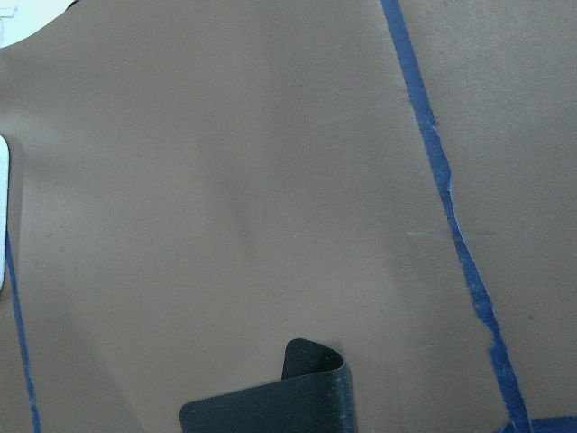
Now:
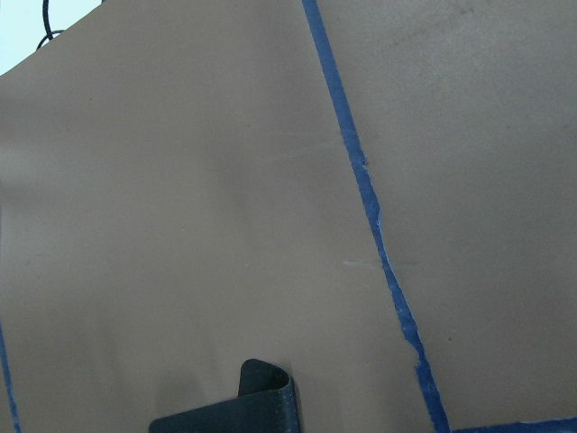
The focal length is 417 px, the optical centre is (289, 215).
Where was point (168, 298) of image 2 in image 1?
[204, 272]
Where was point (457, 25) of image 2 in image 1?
out of view
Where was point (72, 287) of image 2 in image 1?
[98, 261]
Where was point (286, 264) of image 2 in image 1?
[340, 235]
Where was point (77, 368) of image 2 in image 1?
[102, 347]
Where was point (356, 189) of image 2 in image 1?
[423, 153]
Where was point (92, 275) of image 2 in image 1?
[121, 248]
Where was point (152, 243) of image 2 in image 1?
[189, 213]
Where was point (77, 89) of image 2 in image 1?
[109, 51]
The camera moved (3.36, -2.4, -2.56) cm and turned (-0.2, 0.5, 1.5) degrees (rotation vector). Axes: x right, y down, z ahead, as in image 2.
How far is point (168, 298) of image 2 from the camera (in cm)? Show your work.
Same point in image 1: (204, 272)
Lens distortion: small
Without the rotation = (204, 272) rotated by (0.2, -0.5, -1.5) degrees = (202, 273)
Disparity in x = 202 - 168 = 34 px
Pixels from centre = 202 - 289 = -87 px
Depth = (focal length × move right - pixels from centre × move ahead) / disparity = (417 × 3.36 - (-87) × (-2.56)) / 34 = (1401.12 - 222.72) / 34 = 1178.4 / 34 = 34.7 cm
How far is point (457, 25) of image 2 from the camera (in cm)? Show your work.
Same point in image 1: out of view, so can't triangulate
Depth by eye ≈ 25.8 cm
